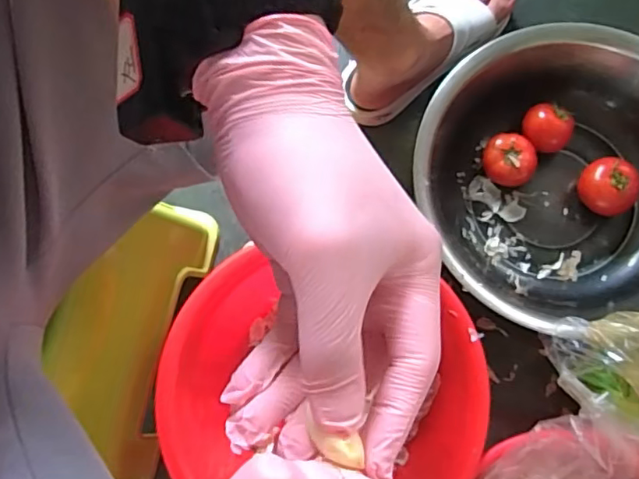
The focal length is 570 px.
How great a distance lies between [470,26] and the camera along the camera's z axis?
0.723 m

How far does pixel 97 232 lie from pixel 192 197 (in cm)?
36.6

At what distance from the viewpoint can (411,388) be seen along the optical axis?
0.204m

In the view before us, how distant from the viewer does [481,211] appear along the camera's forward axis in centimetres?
74.0

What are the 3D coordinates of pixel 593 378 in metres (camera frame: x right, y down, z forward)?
(0.300, 0.152, 0.601)

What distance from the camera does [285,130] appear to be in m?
0.197

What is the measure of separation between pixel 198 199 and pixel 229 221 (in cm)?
5.2

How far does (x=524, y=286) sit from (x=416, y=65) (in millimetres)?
307

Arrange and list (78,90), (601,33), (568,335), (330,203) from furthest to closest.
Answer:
(601,33) > (568,335) > (78,90) > (330,203)

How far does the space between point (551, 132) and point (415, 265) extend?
1.912 ft

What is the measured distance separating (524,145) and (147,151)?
1.599 feet

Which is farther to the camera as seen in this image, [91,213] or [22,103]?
[91,213]

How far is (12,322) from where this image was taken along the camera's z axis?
38.9 centimetres

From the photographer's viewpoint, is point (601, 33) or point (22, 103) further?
point (601, 33)

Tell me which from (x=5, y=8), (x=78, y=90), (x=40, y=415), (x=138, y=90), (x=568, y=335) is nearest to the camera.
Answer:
(x=138, y=90)

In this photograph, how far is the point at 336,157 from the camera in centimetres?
19.6

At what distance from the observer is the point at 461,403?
58.0 centimetres

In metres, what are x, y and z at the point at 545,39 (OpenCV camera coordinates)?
(0.279, -0.248, 0.682)

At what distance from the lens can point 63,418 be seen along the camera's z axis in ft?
1.357

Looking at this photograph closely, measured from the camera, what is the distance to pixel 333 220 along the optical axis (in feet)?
0.610

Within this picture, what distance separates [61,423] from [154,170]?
0.188 m

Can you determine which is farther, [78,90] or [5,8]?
[78,90]

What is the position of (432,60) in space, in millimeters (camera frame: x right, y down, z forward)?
(146, -229, 717)
